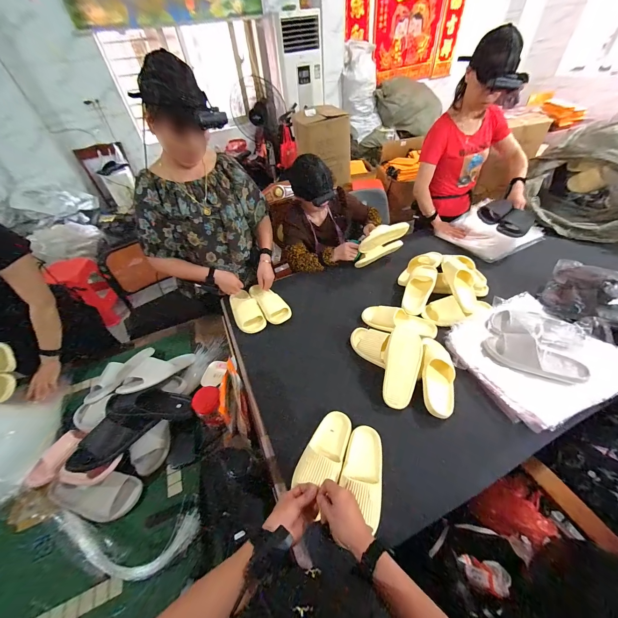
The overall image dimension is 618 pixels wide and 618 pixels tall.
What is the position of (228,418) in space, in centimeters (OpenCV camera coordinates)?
(-22.5, 30.5, 73.1)

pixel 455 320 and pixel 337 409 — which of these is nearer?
pixel 337 409

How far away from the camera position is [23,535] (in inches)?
25.97

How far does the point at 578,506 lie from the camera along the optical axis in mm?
685

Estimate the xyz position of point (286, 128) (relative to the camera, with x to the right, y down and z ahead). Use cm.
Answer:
(-21.3, -169.5, 246.4)

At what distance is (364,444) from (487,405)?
14.87 inches

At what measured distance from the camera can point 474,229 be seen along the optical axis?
4.427 feet

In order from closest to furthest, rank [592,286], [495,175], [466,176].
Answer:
1. [592,286]
2. [466,176]
3. [495,175]

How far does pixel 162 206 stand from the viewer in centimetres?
87.4

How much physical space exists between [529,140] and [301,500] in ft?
8.205

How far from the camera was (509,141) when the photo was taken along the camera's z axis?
47.96 inches

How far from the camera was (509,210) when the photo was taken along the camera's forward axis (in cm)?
113.2

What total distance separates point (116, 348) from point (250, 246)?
2.206 feet

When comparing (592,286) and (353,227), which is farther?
(353,227)

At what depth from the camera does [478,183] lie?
1.564 metres

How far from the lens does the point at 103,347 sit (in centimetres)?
99.9

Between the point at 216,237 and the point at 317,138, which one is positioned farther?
the point at 317,138

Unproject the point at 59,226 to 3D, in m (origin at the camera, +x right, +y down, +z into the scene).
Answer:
(-1.869, -0.621, 1.959)

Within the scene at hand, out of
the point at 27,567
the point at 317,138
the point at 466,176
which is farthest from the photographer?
the point at 317,138

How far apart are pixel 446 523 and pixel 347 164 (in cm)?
241.1

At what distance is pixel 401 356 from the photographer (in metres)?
0.797

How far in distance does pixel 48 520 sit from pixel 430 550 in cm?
100.2

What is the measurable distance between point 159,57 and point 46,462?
3.650 ft
